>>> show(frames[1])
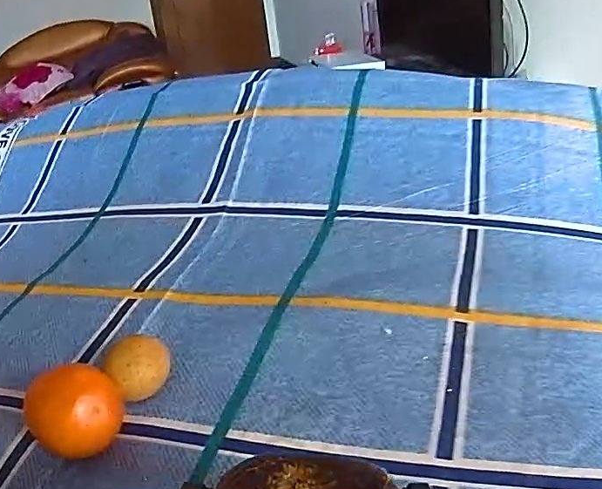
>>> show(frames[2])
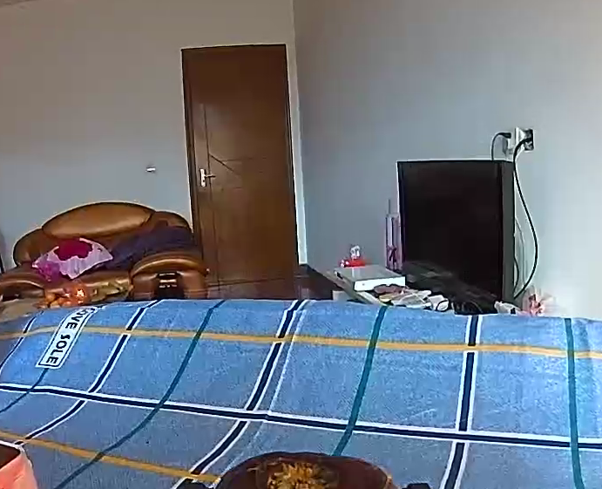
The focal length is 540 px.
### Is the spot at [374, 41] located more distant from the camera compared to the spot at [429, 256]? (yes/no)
yes

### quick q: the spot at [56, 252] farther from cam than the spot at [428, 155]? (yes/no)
yes

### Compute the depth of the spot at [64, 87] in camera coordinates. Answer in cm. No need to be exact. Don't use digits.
four hundred three centimetres

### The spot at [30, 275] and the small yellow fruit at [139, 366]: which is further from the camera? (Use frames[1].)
the spot at [30, 275]

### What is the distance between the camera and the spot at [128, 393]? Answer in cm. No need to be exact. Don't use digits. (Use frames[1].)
nineteen centimetres

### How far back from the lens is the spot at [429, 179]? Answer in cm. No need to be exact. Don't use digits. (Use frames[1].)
thirty centimetres

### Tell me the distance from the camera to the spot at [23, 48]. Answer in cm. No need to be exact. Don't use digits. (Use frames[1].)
three hundred thirty-one centimetres

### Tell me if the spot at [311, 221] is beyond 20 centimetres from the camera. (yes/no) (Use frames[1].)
yes

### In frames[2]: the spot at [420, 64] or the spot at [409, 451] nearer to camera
the spot at [409, 451]

